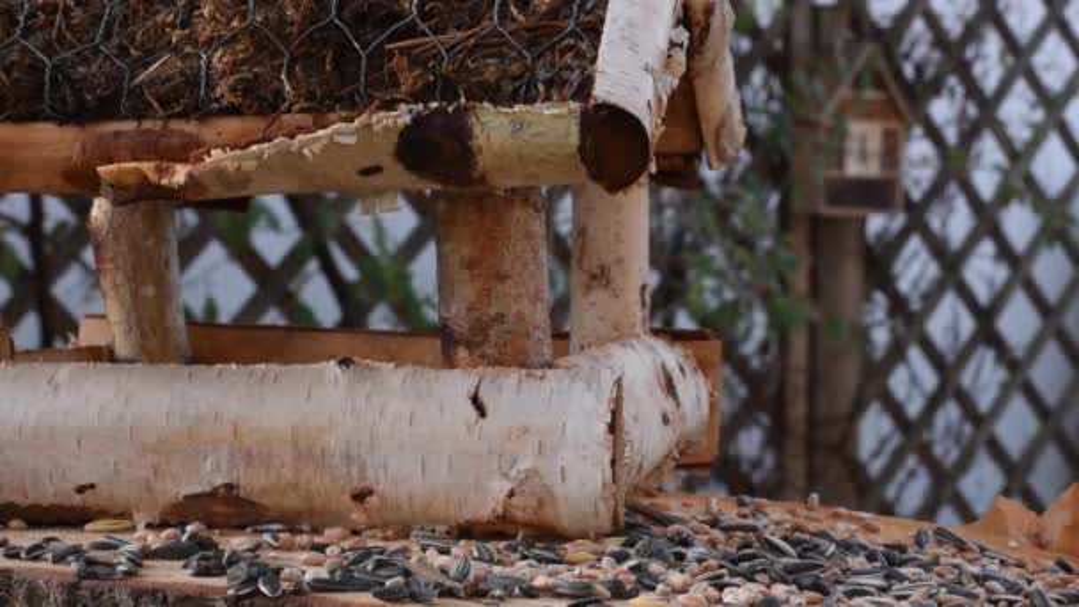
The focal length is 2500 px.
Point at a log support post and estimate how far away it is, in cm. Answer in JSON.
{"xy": [838, 357], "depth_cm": 367.7}
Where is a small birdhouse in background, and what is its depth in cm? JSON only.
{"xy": [854, 141], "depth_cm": 353.3}
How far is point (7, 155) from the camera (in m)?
2.327
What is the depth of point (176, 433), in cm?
229.5
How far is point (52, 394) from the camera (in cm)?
232.5
